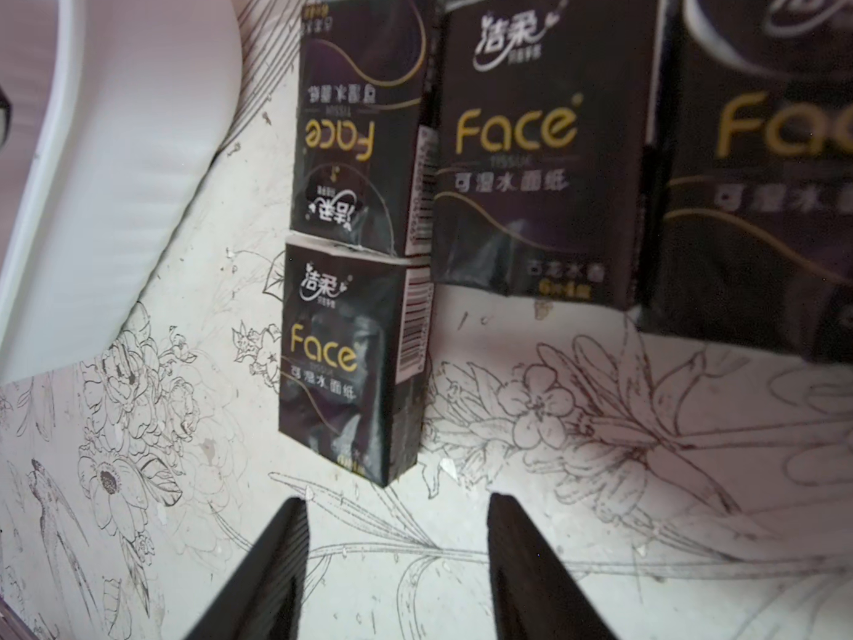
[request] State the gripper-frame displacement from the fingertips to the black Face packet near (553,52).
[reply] It needs 0.031 m right, 0.090 m up and 0.033 m forward.
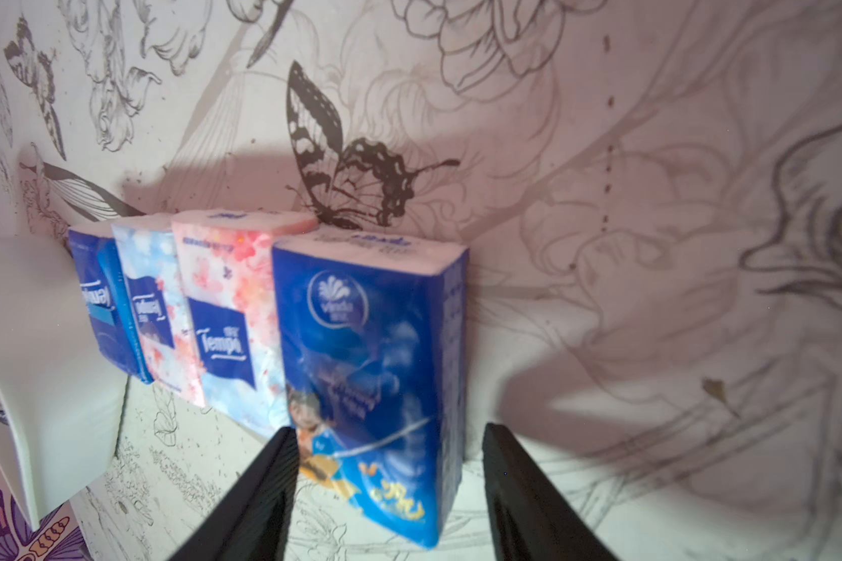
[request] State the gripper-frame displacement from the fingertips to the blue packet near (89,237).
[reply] It needs 0.149 m left, 0.020 m up and 0.088 m forward.
